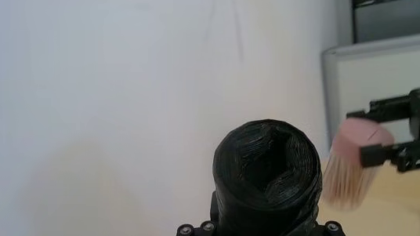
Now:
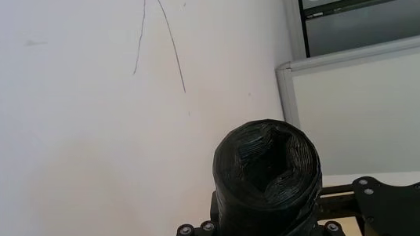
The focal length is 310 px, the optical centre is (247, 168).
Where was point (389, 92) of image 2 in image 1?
out of view
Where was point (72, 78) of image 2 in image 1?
[166, 43]
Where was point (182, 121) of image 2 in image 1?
[239, 89]
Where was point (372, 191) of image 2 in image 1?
moved
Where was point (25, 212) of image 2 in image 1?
[133, 137]
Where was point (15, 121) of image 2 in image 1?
[132, 71]
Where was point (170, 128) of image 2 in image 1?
[229, 94]
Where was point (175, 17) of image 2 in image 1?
out of view
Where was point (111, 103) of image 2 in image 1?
[190, 66]
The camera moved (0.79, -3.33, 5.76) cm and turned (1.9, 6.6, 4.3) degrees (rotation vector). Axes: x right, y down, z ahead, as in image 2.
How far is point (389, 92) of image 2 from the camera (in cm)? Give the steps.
Same point in image 1: out of view, so can't triangulate
Depth ≈ 75.1 cm
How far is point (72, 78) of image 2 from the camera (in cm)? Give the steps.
Same point in image 1: (166, 43)
Lens distortion: small
Corrected for the turn = (166, 43) rotated by (-1.9, -6.6, -4.3) degrees = (119, 58)
Shift in x = 119 - 72 = 47 px
Pixels from centre = 119 - 247 = -128 px
Depth = (focal length × move right - pixels from centre × move ahead) / shift = (310 × 0.79 - (-128) × 5.76) / 47 = (244.9 - (-737.28)) / 47 = 982.18 / 47 = 20.9 cm
